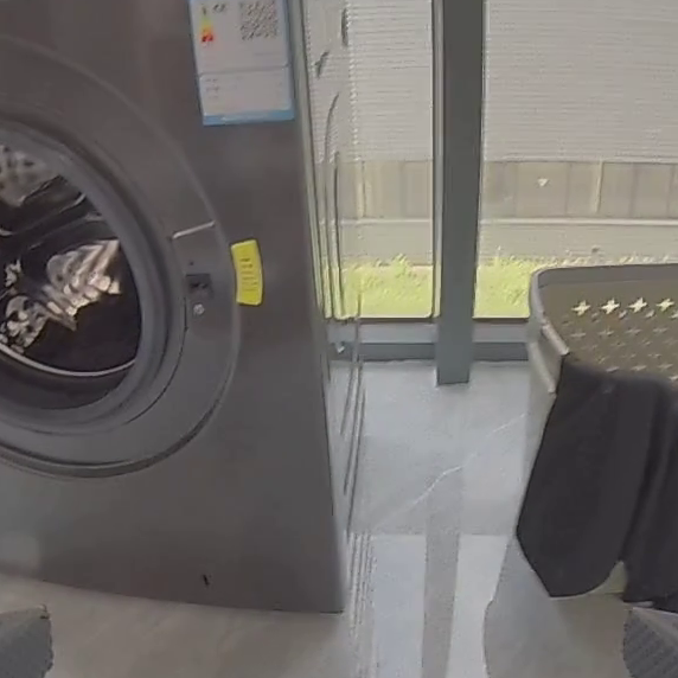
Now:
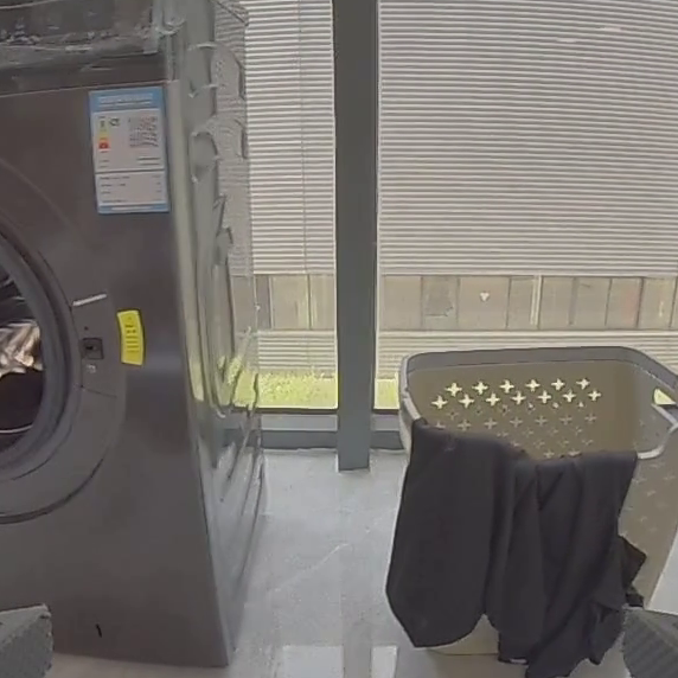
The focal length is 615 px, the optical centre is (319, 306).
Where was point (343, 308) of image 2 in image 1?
[446, 213]
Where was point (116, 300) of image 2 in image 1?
[229, 230]
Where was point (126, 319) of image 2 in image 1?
[241, 251]
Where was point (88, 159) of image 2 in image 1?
[187, 57]
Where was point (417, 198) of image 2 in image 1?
[523, 89]
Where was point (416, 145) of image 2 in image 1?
[523, 29]
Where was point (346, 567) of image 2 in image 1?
[456, 495]
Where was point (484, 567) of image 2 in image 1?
[630, 513]
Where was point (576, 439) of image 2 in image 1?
out of view
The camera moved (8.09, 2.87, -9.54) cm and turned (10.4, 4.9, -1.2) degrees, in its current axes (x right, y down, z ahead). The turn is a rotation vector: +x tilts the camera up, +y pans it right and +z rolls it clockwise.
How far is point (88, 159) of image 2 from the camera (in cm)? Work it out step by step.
Match in image 1: (187, 57)
Lens distortion: too large to triangulate
Depth ≈ 52.9 cm
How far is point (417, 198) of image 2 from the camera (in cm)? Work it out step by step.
Match in image 1: (523, 89)
Lens distortion: too large to triangulate
Depth ≈ 118.7 cm
